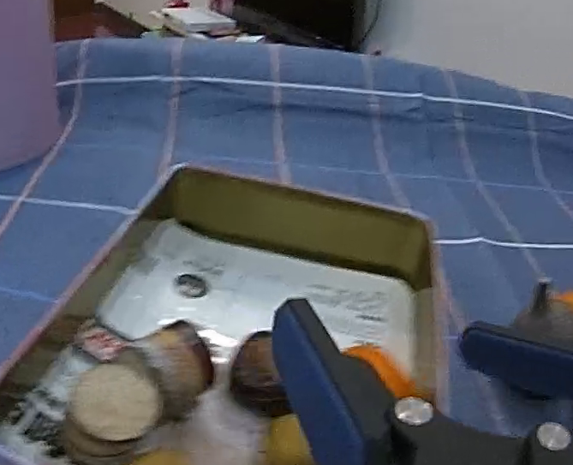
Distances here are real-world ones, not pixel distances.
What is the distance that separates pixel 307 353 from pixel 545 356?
0.332ft

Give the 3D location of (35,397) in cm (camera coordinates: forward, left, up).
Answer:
(18.1, 9.3, -6.7)

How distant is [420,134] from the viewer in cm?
46.5

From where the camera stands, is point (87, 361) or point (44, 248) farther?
point (44, 248)

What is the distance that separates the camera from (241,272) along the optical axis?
292 mm

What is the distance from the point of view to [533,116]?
1.608ft

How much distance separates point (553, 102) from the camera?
1.677 feet

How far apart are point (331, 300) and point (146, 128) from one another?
231 mm

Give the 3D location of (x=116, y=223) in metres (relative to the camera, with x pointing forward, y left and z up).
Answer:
(0.309, 0.104, 0.005)

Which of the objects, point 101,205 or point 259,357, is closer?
point 259,357

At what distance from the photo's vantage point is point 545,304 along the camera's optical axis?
0.240 meters

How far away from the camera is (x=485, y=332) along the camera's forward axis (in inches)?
6.75

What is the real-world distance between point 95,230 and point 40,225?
3.4 cm

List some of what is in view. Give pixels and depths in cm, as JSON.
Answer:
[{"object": "flat-topped brown fruit", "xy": [116, 398], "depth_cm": 16.9}, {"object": "pink-rimmed tin tray", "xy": [307, 199], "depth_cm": 29.1}]

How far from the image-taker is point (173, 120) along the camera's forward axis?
1.416ft

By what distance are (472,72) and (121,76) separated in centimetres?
131.5

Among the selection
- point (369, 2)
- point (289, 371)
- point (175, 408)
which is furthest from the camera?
point (369, 2)

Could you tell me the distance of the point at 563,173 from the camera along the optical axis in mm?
485
